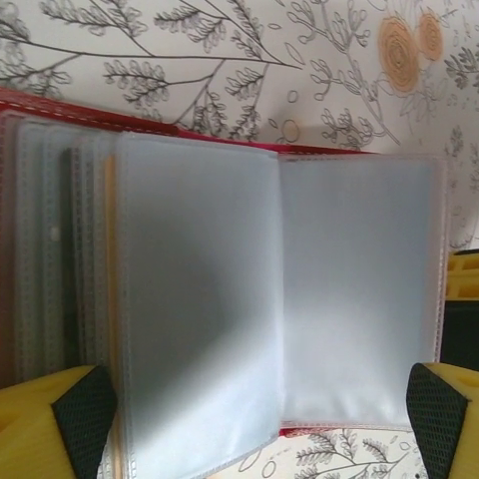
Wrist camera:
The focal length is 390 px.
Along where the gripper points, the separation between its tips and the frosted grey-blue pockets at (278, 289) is 3.7 centimetres.
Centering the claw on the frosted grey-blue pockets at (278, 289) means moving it 0.7 centimetres right and 0.2 centimetres up.
